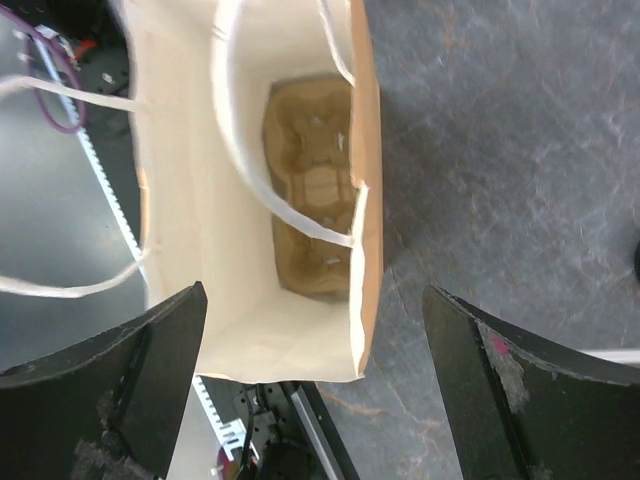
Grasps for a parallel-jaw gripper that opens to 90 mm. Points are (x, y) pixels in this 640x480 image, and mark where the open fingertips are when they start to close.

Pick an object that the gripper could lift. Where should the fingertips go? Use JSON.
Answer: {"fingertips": [[72, 279], [77, 302]]}

